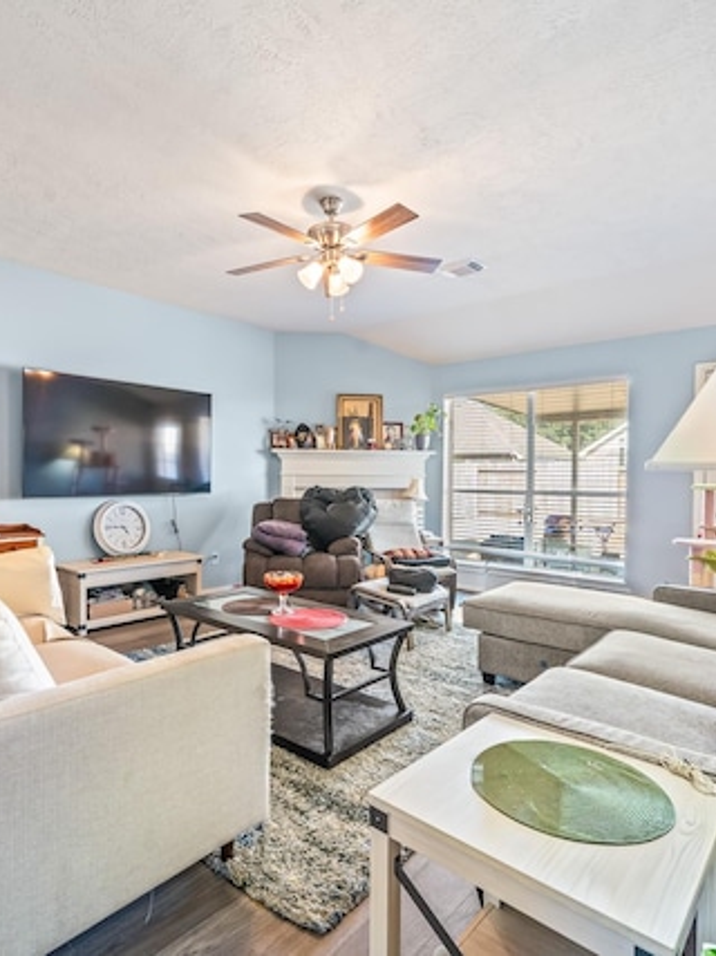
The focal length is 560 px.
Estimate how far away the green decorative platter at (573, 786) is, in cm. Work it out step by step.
Edges: (470, 769), (675, 820)
Real span ~ 40.1 cm
Span in pixels = sqrt((675 - 470)**2 + (820 - 769)**2) = 211 px
Depth = focal length * real span / span in pixels = 560 * 40.1 / 211 = 106.4 cm
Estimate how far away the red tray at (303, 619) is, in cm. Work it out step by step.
Edges: (269, 618), (348, 618)
Real span ~ 36.4 cm
Span in pixels = 348 - 269 = 79 px
Depth = focal length * real span / span in pixels = 560 * 36.4 / 79 = 258.0 cm
